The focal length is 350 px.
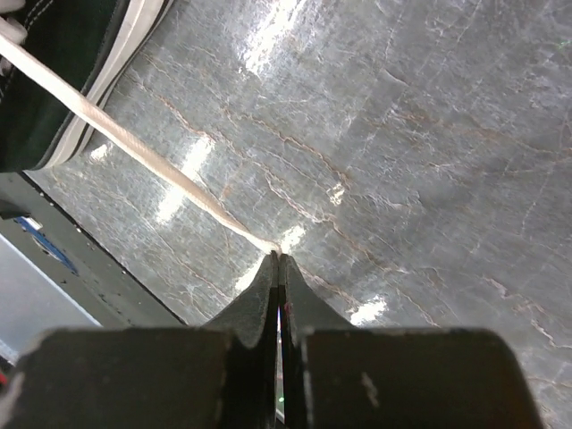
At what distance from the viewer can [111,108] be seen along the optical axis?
0.696 feet

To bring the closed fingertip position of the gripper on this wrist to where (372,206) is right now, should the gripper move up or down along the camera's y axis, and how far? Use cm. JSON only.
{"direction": "up", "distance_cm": 2.5}

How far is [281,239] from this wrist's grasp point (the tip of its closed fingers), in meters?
0.058

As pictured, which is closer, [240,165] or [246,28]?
[246,28]

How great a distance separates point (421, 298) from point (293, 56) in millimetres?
136

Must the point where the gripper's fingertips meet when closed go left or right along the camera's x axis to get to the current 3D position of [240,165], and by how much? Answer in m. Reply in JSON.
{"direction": "left", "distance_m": 0.022}

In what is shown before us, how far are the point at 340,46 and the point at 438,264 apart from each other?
11.0 centimetres

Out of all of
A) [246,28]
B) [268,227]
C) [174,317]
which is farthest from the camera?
[174,317]

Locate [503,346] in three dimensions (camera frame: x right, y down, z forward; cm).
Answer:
(2.1, 1.3, 3.4)

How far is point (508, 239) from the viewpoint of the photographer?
5.88 inches

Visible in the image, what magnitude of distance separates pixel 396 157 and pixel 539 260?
2.96 inches

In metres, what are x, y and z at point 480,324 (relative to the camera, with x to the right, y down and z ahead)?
(0.100, 0.056, 0.177)

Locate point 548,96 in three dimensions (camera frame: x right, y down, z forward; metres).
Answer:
(0.091, -0.041, 0.119)

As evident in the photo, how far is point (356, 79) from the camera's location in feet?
0.472

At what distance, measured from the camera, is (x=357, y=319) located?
21.2 cm

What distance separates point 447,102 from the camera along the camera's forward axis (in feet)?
0.438

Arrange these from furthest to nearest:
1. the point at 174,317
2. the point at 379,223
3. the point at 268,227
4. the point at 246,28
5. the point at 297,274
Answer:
the point at 174,317, the point at 268,227, the point at 379,223, the point at 246,28, the point at 297,274

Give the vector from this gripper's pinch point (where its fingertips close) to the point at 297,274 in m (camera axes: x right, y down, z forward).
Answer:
(0.006, 0.000, -0.029)

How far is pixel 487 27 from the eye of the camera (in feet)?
0.385

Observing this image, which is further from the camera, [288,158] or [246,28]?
[288,158]

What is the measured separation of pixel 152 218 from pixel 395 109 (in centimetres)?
18.2

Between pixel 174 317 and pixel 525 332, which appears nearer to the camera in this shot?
pixel 525 332

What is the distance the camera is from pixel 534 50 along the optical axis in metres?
0.115

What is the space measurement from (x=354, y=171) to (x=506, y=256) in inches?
3.04

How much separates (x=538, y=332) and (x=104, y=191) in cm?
28.1

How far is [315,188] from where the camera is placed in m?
0.179

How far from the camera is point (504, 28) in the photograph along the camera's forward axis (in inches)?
4.54
